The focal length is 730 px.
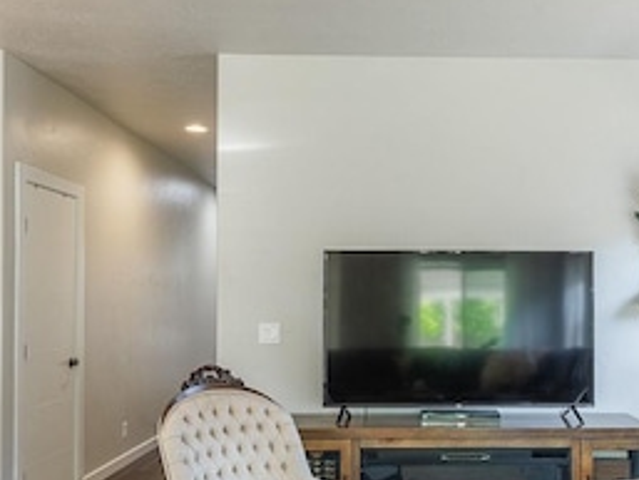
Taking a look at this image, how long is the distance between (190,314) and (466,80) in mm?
4253

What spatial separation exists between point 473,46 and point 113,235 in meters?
3.15

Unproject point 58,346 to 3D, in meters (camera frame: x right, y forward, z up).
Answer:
(-1.64, 4.87, -0.71)

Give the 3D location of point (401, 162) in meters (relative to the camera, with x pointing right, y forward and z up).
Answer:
(0.48, 4.08, 0.42)

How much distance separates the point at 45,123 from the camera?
4798mm

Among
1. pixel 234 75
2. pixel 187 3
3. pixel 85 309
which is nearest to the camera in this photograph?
pixel 187 3

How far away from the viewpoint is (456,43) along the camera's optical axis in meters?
3.84

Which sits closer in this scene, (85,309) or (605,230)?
(605,230)

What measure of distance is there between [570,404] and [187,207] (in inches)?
188

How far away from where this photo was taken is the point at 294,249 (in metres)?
4.09

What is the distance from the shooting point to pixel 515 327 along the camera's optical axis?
3645mm

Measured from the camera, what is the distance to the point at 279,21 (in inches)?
144

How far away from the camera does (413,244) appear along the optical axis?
4026 millimetres

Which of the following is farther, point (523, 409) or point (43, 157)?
point (43, 157)

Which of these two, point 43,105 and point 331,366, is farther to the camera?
point 43,105

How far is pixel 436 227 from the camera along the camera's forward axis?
4.01 meters

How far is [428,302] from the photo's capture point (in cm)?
370

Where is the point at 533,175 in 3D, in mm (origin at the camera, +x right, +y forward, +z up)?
(1210, 3996, 356)

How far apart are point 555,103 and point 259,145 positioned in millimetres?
1670

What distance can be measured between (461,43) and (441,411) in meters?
1.94

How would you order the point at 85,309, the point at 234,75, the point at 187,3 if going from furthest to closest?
1. the point at 85,309
2. the point at 234,75
3. the point at 187,3

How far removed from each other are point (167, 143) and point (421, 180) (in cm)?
304

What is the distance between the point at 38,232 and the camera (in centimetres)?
466
